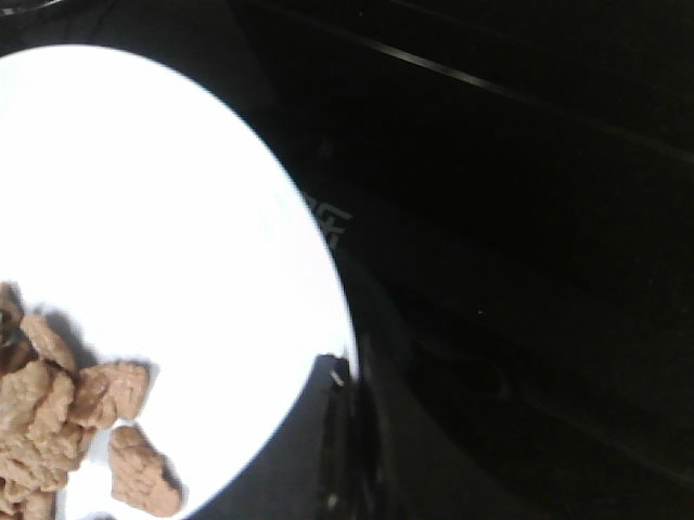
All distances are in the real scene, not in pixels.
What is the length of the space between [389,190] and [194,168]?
8.7cm

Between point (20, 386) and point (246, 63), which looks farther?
point (246, 63)

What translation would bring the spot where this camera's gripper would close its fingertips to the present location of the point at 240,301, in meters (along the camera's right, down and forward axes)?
(-0.030, -0.018, 0.021)

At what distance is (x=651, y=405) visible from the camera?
0.551 ft

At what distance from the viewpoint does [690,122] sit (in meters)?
0.185

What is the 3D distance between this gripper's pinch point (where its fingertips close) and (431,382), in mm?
73

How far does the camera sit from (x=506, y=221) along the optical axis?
0.190m

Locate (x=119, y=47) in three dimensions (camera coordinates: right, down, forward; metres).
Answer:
(-0.101, -0.091, 0.244)

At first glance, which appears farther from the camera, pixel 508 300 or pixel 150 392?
pixel 508 300

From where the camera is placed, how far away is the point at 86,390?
0.155 meters

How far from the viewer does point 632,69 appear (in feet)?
0.632

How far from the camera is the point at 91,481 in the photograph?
0.155 meters

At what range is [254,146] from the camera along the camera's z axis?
0.396 feet

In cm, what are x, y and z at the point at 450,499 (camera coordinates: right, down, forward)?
(1.3, 3.0, 6.4)

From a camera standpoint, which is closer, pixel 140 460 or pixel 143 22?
pixel 140 460

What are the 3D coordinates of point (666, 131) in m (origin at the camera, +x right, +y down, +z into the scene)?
(0.111, -0.040, 0.186)

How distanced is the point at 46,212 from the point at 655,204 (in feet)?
0.635

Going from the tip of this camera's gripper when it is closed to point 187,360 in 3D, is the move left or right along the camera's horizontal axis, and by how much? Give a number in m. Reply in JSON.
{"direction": "left", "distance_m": 0.046}

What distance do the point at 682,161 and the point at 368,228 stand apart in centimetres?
10.9

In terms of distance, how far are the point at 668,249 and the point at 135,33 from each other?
233 mm

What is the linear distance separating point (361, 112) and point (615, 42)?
0.095 metres

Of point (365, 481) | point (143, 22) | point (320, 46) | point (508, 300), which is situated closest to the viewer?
point (365, 481)

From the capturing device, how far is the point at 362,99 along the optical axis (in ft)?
0.686

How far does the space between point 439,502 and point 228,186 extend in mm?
89

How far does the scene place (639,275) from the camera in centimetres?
17.7

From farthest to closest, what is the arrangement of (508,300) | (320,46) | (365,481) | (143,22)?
(143,22), (320,46), (508,300), (365,481)

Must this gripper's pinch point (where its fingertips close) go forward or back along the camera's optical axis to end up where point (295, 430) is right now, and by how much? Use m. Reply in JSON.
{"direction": "back", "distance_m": 0.034}
